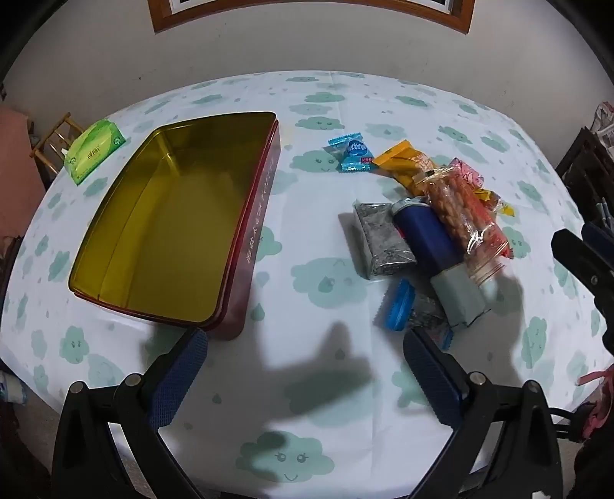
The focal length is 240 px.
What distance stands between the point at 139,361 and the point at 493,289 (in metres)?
0.339

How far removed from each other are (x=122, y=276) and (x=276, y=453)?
221mm

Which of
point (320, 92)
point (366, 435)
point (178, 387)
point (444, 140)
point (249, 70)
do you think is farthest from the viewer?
point (249, 70)

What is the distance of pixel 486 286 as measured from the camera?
18.3cm

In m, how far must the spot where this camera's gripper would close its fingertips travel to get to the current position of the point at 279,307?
0.054

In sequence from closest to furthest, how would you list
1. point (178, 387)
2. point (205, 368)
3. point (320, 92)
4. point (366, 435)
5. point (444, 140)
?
point (178, 387), point (366, 435), point (205, 368), point (444, 140), point (320, 92)

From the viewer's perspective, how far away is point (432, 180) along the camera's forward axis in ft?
0.623

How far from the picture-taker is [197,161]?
10.46 inches

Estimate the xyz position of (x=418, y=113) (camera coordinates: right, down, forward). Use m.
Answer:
(0.203, -0.267, 0.331)

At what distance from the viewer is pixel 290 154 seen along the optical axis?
264 millimetres

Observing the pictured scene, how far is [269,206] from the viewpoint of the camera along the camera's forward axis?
0.227m

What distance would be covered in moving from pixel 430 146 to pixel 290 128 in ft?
0.669

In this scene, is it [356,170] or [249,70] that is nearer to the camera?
[356,170]

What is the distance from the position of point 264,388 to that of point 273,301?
6.8cm

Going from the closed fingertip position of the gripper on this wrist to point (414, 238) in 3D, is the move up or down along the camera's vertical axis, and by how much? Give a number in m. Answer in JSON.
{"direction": "up", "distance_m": 0.053}

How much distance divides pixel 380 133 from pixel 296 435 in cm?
36.0

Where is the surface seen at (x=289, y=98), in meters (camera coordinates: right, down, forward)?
(-0.029, -0.284, 0.343)

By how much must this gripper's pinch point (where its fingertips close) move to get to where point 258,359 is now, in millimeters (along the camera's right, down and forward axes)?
(-35, 38, 32)

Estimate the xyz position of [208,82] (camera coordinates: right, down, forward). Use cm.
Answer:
(-24.2, -44.1, 42.5)

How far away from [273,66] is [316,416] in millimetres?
1090

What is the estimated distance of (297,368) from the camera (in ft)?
0.523

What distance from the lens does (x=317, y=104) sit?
330 millimetres

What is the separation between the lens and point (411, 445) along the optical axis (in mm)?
126

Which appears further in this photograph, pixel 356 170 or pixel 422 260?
pixel 356 170

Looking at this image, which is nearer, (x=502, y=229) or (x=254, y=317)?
(x=254, y=317)

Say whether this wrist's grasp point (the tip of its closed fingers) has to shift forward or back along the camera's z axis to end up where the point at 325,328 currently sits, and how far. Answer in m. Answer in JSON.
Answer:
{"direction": "forward", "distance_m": 0.042}

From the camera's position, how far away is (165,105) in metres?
0.381
